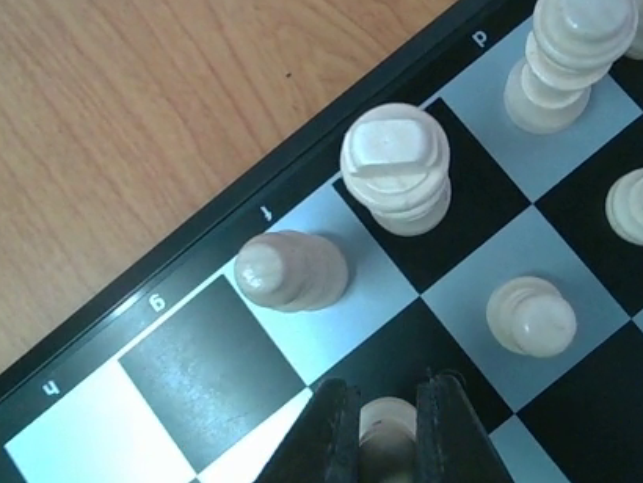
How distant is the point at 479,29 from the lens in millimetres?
134

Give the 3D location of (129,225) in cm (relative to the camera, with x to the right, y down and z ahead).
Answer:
(-5.0, -0.5, 16.6)

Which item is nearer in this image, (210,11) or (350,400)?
(350,400)

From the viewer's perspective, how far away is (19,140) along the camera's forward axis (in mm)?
173

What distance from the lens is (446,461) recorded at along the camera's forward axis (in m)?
0.067

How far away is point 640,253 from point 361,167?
0.247 feet

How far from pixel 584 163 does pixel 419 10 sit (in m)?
0.060

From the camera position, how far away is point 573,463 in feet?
0.410

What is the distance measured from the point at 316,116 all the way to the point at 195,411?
0.071m

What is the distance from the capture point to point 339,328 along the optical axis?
13.6 cm

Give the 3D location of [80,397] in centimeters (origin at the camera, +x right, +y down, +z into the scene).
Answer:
(-5.4, 3.5, 14.8)

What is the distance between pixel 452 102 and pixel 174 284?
0.075 meters

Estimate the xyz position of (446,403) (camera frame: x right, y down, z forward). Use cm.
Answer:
(1.7, 2.1, 8.1)

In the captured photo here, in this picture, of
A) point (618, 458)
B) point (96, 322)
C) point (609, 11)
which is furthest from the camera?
point (96, 322)

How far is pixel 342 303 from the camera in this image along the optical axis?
0.137 meters

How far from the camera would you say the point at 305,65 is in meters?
0.159

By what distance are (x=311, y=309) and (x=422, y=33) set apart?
6.7cm

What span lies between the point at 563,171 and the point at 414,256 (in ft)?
0.122

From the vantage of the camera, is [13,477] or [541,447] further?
[13,477]

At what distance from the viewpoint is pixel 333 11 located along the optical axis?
0.519 ft

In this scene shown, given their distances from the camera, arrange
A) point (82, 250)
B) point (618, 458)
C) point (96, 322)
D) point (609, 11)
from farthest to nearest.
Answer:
1. point (82, 250)
2. point (96, 322)
3. point (618, 458)
4. point (609, 11)

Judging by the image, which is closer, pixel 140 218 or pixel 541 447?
pixel 541 447

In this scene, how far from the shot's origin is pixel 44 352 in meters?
0.150
